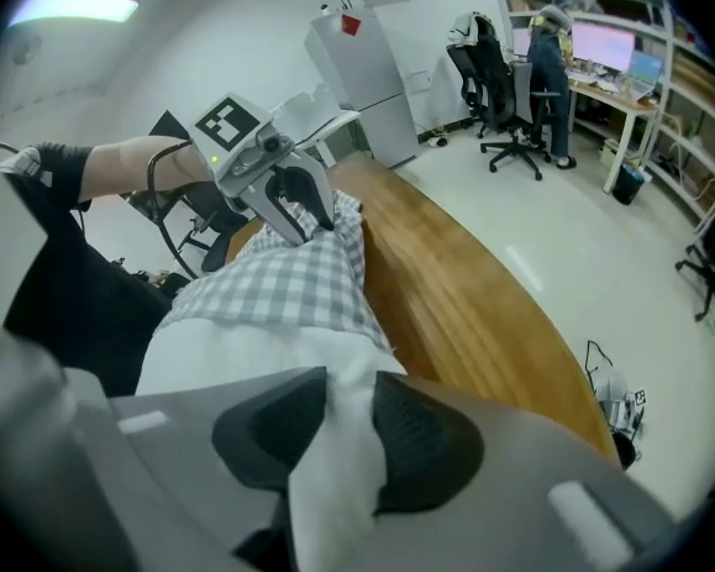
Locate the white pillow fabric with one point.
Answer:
(332, 460)

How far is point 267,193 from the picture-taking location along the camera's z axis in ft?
0.670

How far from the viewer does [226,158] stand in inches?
6.19

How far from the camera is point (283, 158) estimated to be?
19.7 centimetres

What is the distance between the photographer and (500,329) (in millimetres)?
171

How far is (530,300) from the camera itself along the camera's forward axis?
0.552ft

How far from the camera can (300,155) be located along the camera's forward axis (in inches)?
8.21

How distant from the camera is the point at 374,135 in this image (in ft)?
4.454

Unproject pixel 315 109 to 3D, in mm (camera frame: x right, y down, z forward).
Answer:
(-252, -1055, 840)

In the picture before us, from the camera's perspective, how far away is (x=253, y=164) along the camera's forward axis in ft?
0.592

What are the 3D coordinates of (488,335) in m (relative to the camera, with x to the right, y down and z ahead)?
(0.138, 0.054, 0.173)
